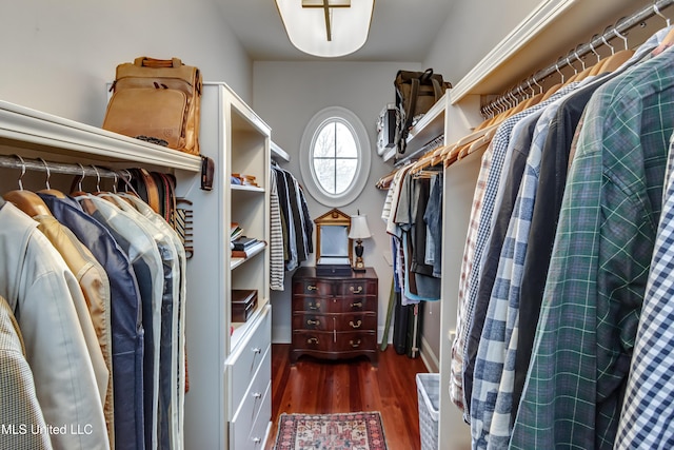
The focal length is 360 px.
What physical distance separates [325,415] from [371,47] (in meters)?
2.79

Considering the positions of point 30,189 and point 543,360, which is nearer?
point 543,360

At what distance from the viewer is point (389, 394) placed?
98.3 inches

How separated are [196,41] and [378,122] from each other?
5.17ft

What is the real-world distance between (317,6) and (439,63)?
1.57 metres

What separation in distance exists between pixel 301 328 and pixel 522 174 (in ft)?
8.45

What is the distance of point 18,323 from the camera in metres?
0.51

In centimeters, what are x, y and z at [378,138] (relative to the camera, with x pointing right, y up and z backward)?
(37, 77, -322)

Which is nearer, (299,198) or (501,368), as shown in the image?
(501,368)

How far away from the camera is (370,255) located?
3371mm

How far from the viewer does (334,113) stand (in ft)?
10.9

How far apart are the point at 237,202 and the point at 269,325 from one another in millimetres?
717

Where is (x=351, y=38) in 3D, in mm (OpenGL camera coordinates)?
(64, 845, -1632)

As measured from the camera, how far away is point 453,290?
1356 millimetres

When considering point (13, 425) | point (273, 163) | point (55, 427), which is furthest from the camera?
point (273, 163)

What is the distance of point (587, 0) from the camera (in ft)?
2.24

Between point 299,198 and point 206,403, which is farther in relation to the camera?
point 299,198

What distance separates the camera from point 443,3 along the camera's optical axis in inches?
92.9

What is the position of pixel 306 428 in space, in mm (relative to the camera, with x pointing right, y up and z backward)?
(-177, -1201, -2127)

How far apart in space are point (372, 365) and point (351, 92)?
240 cm

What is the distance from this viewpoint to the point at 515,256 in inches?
21.7

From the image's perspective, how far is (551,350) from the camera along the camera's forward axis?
0.46 m

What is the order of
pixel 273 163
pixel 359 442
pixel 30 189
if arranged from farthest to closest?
1. pixel 273 163
2. pixel 359 442
3. pixel 30 189
